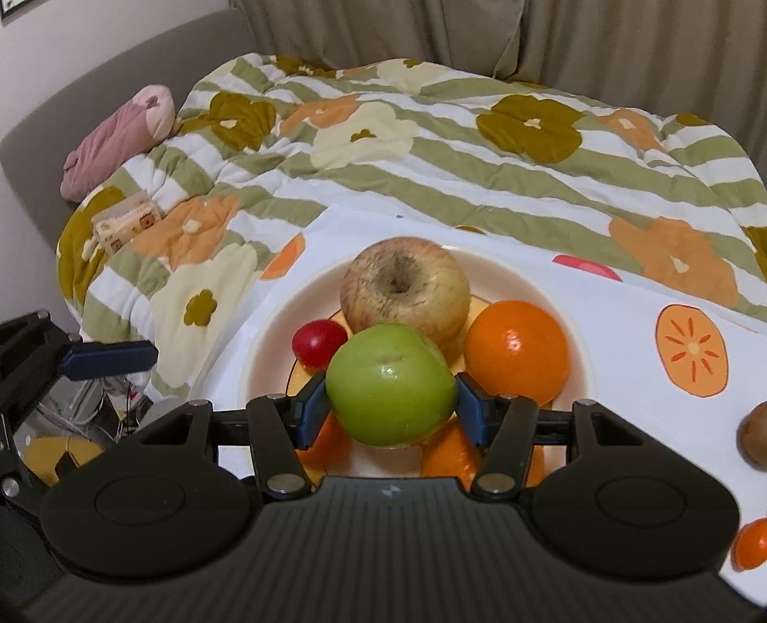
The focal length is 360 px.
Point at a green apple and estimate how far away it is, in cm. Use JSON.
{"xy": [391, 384], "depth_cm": 11.3}
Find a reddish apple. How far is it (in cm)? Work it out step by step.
Position in the image: (405, 288)
Opposite edges: (345, 272), (468, 311)
Size in the image = sqrt((468 - 345)^2 + (311 - 272)^2) = 129 px
True size ≈ 7.1 cm
Depth = focal length * true size / size in the image = 360 * 7.1 / 129 = 19.8 cm
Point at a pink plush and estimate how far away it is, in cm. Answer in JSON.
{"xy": [115, 144], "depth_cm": 65.9}
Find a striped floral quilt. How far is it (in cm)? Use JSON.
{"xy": [432, 144], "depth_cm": 70.4}
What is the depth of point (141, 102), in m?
0.667
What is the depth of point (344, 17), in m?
1.042
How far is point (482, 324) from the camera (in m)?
0.181
